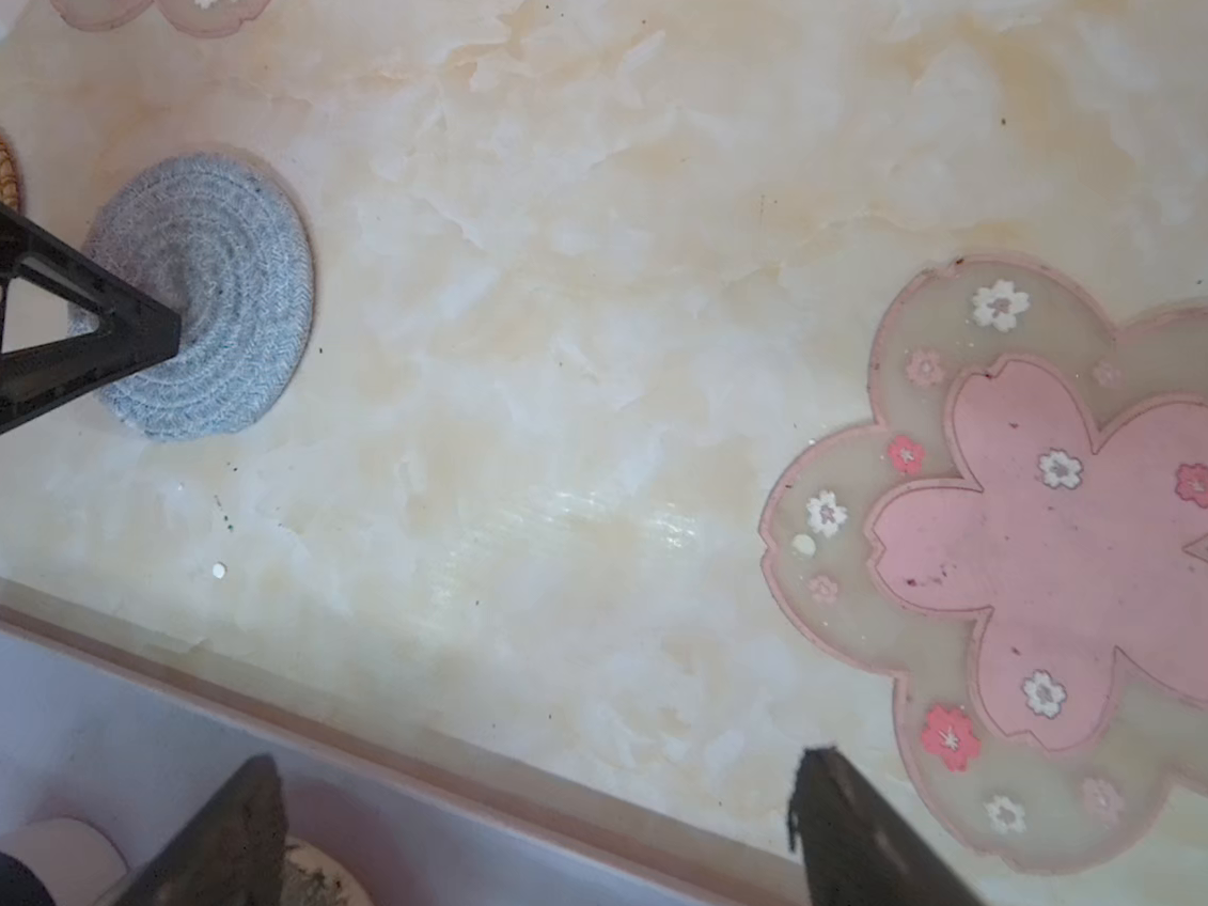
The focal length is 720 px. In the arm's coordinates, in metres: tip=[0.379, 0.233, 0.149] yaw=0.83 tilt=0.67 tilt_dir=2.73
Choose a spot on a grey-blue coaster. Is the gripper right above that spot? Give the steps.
Grey-blue coaster: at (198, 232)
Where the gripper would land: (642, 632)
Error right in the image: about -0.170 m
Error up in the image: about 0.137 m
Image right, in the arm's axes = (cos(yaw), sin(yaw)) = (cos(0.83), sin(0.83)) = (0.675, 0.738)
Image up, in the arm's axes = (-sin(yaw), cos(yaw)) = (-0.738, 0.675)
Move = error right * image right + error up * image up = -0.170 * (0.675, 0.738) + 0.137 * (-0.738, 0.675) = (-0.216, -0.033) m
New position = tip + move = (0.379, 0.233) + (-0.216, -0.033) = (0.163, 0.200) m
Distance to move = sqrt((-0.216)^2 + (-0.033)^2) = 0.219 m
Lined up (within 0.02 m)? 0.219 >= 0.02, so no
